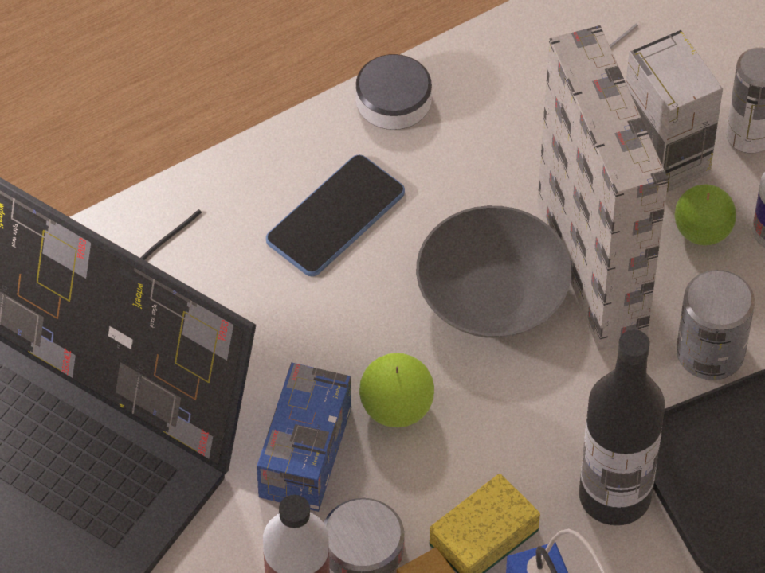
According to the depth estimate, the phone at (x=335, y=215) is 3.60m from the camera.
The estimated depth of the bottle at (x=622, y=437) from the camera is 3.25m.
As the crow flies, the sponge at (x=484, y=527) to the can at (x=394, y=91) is 0.56m.
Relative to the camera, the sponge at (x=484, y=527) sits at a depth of 3.36m.
